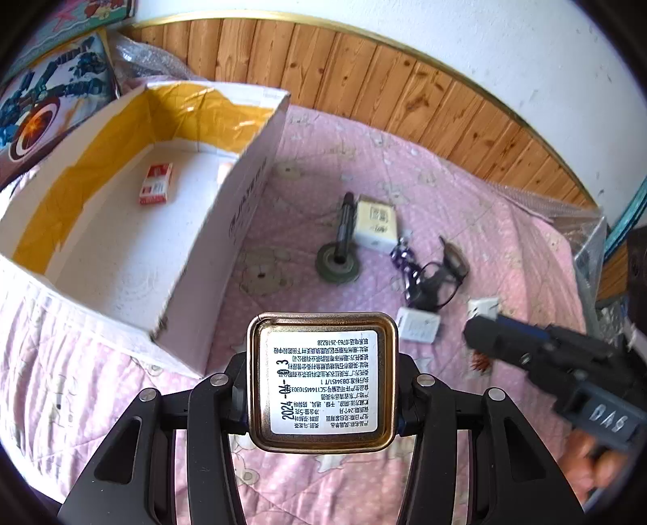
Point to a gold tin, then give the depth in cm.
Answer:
(322, 376), 7.1 cm

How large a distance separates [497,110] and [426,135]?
211 mm

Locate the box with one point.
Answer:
(227, 238)

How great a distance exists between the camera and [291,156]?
0.377m

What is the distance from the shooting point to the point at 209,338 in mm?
183

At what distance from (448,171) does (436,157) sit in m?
0.044

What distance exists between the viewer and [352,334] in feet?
0.247

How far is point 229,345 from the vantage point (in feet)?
0.661

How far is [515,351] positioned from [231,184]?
18.6cm

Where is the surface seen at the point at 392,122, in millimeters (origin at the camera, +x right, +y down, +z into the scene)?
(175, -353, 514)

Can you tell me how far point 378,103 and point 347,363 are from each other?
1.953 ft

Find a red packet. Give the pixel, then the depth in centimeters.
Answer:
(156, 184), 25.6 centimeters

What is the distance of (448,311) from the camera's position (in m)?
0.284

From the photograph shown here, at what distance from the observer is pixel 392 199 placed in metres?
0.379

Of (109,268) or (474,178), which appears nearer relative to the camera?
(109,268)

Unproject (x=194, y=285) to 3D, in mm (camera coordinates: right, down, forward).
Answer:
(-67, 9, 122)

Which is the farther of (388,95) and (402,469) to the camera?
(388,95)

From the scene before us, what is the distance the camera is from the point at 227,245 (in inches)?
6.96

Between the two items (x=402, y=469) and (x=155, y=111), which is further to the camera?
(x=155, y=111)

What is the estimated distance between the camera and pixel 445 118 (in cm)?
46.7
